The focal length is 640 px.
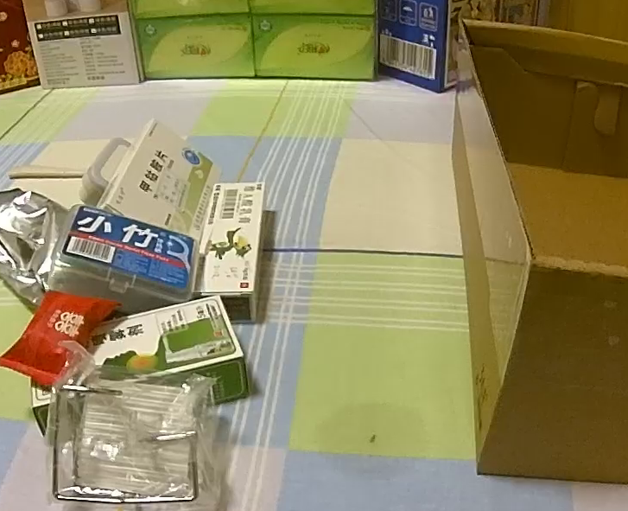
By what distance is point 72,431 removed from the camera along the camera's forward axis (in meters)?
0.28

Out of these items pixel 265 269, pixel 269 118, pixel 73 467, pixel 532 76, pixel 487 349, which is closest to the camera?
pixel 73 467

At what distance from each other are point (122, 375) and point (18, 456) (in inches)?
2.96

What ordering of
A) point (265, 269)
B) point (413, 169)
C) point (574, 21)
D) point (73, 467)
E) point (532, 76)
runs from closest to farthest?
point (73, 467) → point (265, 269) → point (532, 76) → point (413, 169) → point (574, 21)

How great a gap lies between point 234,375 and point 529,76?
352 mm

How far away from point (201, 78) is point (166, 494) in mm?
552

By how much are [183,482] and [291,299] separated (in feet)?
0.55

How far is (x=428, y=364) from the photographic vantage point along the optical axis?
0.37 meters

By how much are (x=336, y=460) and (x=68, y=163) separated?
40.4 cm

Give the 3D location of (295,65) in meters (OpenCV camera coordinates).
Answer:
(-0.016, -0.212, 0.701)

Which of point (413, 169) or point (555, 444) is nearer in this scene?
point (555, 444)

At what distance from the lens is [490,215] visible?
0.33 m

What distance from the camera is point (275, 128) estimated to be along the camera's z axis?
61.2 cm

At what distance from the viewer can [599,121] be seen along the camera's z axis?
0.52 m

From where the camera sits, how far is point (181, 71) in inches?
28.31

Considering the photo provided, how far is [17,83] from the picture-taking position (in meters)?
0.73

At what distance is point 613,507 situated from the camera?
28.3cm

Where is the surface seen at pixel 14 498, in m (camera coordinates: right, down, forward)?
(-0.152, 0.120, 0.287)

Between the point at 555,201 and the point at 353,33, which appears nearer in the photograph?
the point at 555,201

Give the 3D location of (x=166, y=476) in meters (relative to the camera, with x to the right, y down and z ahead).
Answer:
(-0.066, 0.098, 0.273)

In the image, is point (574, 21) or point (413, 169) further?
point (574, 21)

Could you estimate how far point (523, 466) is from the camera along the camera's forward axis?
29.4 cm

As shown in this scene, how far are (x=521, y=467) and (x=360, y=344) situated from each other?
124mm
